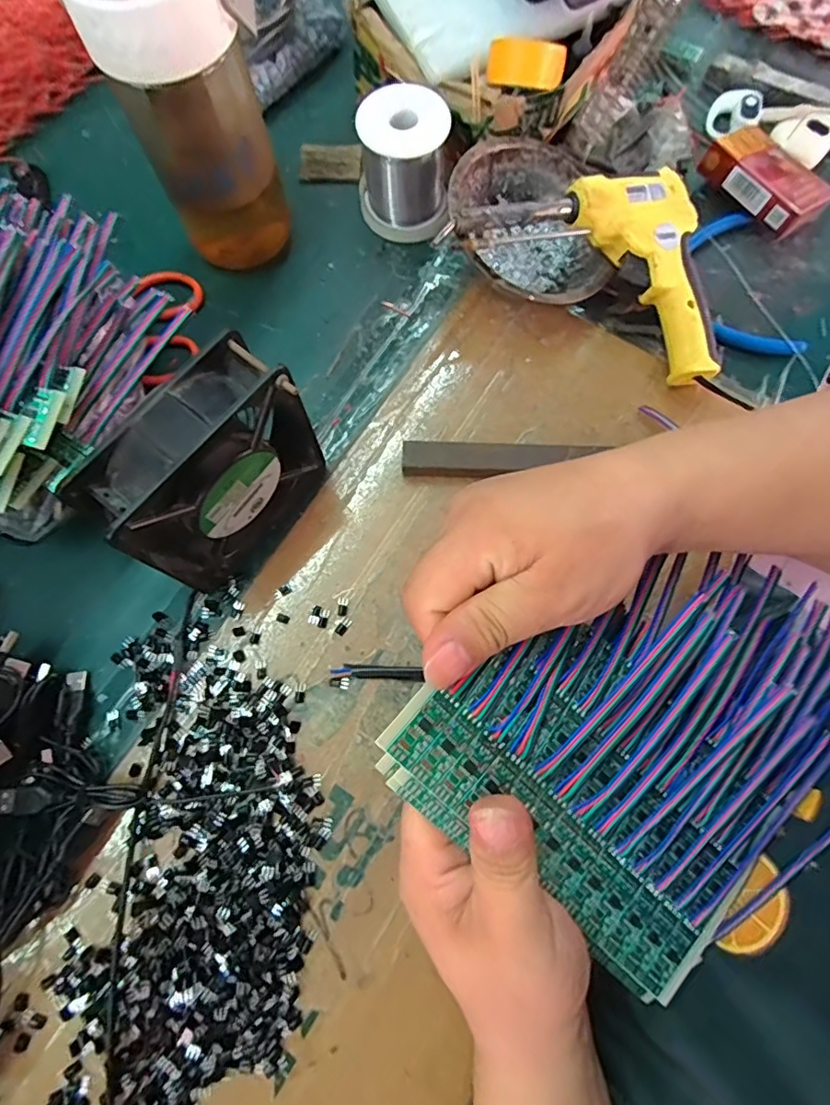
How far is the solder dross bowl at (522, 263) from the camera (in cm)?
39.0
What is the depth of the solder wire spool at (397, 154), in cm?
41.2
